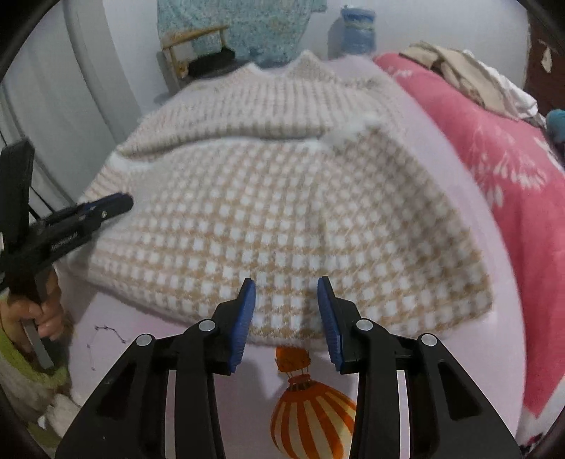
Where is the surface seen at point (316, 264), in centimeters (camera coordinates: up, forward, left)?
(-1.9, 12.5, -1.8)

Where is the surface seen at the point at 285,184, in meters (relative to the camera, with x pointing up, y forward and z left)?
(0.035, 0.162, 0.000)

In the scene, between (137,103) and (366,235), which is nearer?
(366,235)

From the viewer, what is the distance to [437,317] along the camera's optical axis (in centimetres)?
9.2

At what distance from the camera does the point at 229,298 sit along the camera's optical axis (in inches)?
4.58

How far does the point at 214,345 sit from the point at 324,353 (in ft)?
0.206

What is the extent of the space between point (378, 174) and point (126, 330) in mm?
214

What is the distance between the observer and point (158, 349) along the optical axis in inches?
2.42

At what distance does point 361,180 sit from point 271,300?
0.107m

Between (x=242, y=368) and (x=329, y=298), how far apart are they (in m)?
0.060

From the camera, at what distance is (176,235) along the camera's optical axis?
0.137m

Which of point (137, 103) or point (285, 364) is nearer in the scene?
point (285, 364)

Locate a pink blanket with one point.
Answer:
(501, 170)

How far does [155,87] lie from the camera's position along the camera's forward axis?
45.07 inches

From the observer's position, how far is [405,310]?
0.332ft

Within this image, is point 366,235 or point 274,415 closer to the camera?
point 274,415

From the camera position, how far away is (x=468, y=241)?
8.9cm

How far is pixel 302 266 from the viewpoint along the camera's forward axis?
12.6 cm
